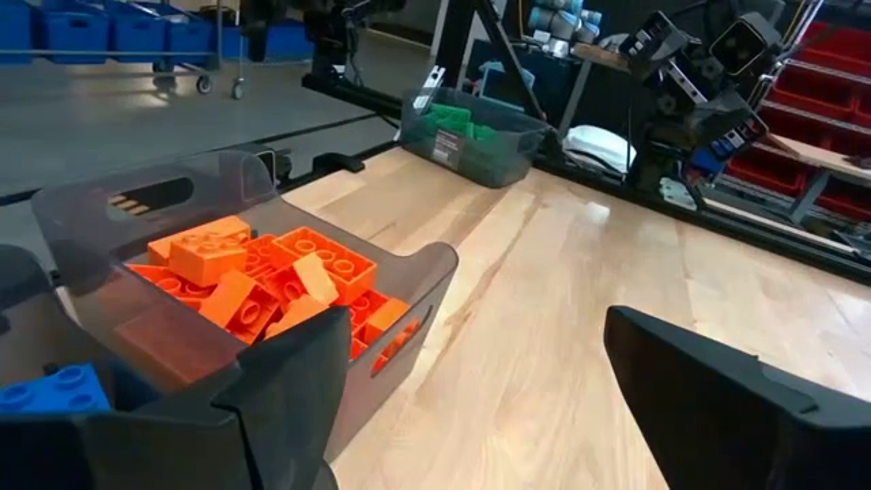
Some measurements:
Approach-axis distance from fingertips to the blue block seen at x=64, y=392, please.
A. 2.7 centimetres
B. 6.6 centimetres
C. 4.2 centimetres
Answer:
C.
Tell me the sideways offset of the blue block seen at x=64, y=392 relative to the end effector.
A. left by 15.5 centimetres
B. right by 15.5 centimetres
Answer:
A.
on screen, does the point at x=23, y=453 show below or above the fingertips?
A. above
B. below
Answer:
B.
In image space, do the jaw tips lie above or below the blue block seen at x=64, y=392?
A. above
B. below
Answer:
A.
